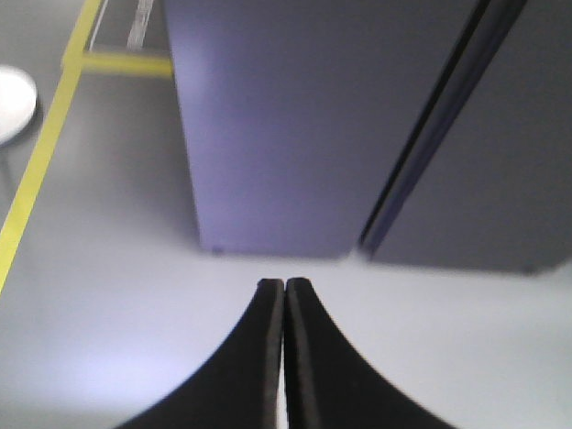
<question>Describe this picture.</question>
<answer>A blurry view past a dark pointed gripper shows a shiny grey floor with yellow lines, a round white object at the left edge, and large bluish-grey and dark grey flat-sided shapes.</answer>
<question>Of the surface at (240,397) and the grey floor @ (114,269), is the latter farther from the camera? Write 1 for yes and 0 for no.</question>
<answer>1</answer>
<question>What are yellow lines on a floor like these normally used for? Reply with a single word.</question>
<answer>Marking</answer>
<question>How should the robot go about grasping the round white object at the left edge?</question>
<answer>Move the camera left to bring it fully into view before trying to grasp it.</answer>
<question>Please estimate how far the grey floor @ (114,269) lies from the surface at (177,375). Tell me briefly.</question>
<answer>Roughly 12.2 inches in a straight line.</answer>
